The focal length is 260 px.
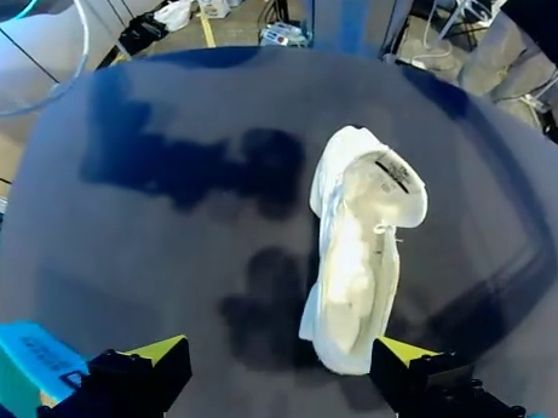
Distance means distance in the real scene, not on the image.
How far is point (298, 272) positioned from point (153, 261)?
210 mm

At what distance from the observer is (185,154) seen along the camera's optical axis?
1.239 feet

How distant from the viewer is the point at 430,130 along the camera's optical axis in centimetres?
35.9

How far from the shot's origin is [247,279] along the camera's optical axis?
1.047ft

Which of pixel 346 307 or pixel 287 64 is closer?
pixel 346 307

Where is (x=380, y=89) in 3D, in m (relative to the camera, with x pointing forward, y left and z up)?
(0.386, -0.173, 0.214)

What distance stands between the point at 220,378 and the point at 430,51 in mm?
2189

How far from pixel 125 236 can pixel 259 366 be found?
0.281 meters

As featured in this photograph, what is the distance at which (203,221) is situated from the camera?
34.6 cm

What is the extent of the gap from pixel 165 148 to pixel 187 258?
7.37 inches

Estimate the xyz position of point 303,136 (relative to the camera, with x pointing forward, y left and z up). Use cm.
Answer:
(36.8, -3.5, 10.8)

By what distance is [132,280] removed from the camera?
0.332 m

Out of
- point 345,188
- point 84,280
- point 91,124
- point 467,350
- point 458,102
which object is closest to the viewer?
point 345,188

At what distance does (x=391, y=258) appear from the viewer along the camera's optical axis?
8.40 inches

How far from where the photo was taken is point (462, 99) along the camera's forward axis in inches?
14.80

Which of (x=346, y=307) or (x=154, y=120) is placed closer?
(x=346, y=307)

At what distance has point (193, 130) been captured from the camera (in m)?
0.389

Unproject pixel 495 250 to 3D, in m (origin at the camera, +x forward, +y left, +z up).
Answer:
(0.295, -0.345, -0.051)

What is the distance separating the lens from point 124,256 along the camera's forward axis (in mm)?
343

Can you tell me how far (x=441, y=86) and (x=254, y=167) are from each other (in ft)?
1.297

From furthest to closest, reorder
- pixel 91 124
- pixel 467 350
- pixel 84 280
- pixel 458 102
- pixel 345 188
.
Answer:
pixel 91 124 > pixel 458 102 > pixel 84 280 > pixel 467 350 > pixel 345 188

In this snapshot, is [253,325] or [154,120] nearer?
[253,325]

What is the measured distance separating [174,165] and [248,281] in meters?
0.212
